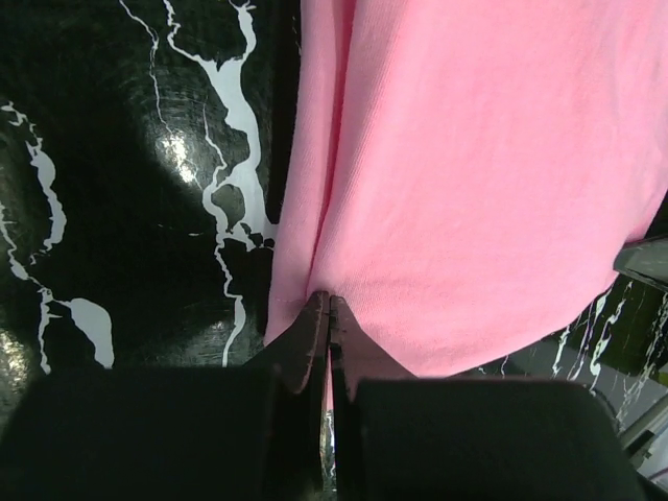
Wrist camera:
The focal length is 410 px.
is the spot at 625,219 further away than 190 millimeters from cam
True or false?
True

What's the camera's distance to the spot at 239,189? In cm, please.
12.8 centimeters

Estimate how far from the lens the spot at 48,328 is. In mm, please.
113 millimeters

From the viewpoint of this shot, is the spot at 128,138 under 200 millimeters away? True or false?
True

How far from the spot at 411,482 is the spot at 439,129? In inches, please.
5.6 inches

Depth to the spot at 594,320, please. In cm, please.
32.6 centimeters

